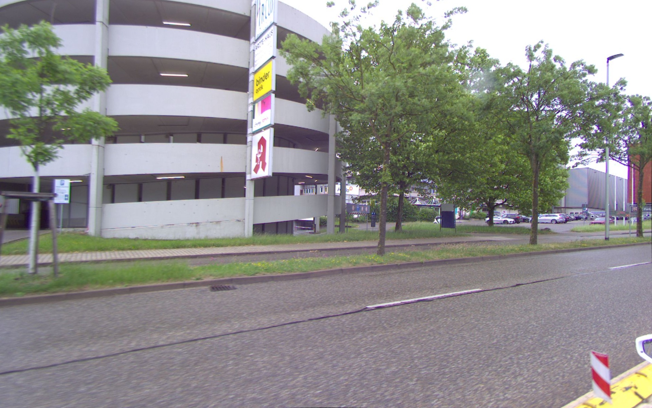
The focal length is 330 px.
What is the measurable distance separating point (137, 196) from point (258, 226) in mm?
7997

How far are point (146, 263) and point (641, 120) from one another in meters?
27.7

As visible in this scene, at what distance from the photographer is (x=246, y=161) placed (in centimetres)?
1880

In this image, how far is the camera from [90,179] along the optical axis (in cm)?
1950

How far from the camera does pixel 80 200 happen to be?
21.2 metres

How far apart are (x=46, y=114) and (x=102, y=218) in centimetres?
1173

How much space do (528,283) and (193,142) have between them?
1621cm

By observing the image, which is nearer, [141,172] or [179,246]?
[179,246]

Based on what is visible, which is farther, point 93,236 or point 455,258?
point 93,236

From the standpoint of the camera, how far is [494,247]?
1323 cm

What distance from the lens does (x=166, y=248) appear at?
13.7 m

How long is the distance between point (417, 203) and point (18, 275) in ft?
210

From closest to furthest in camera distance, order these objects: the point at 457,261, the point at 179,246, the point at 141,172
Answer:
the point at 457,261 → the point at 179,246 → the point at 141,172

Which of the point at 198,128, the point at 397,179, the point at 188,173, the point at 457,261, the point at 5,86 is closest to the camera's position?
the point at 5,86

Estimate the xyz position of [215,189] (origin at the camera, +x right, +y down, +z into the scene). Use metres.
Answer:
(-7.52, -1.11, 22.32)

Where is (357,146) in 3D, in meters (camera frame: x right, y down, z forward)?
(1.96, -3.84, 22.34)

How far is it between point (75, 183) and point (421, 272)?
2244cm

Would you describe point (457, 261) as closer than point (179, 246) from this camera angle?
Yes

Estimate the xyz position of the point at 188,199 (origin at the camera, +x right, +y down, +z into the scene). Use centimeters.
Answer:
(-732, -34, 1754)

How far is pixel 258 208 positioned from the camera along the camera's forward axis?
1956 cm

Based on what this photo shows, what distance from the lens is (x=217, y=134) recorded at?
22.4 meters

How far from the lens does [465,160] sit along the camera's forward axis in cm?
2108

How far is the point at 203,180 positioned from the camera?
21.9 m
